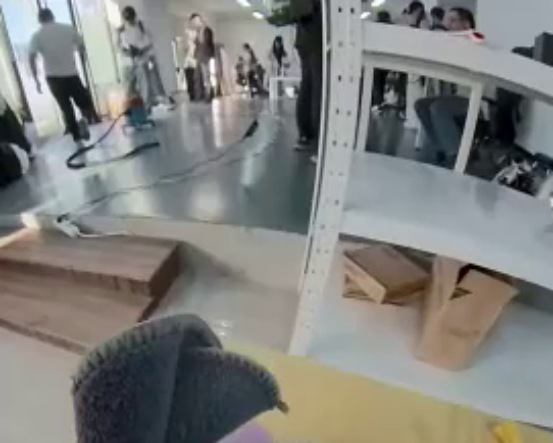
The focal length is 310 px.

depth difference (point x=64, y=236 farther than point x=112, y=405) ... 1.44 m
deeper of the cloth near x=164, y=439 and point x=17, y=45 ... point x=17, y=45
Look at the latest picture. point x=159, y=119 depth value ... 4.24 m
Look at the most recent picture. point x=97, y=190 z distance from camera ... 1.90 m
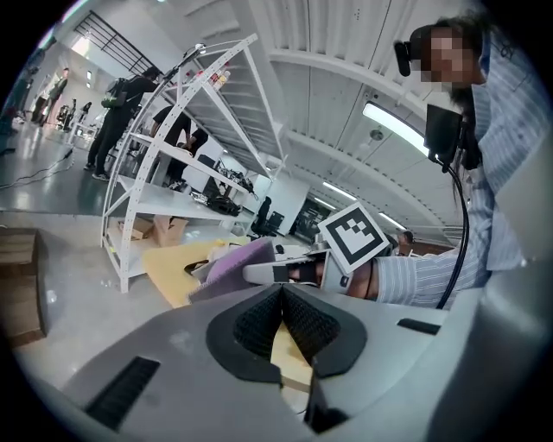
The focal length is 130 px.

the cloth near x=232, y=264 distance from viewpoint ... 0.19 m
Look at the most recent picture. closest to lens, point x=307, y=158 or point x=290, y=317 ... point x=290, y=317
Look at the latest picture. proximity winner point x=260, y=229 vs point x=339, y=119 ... point x=339, y=119
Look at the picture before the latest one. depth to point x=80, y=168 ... 2.39 m
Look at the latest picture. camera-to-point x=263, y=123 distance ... 1.41 m
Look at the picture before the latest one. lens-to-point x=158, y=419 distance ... 0.06 m
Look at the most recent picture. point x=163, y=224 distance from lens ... 0.92 m
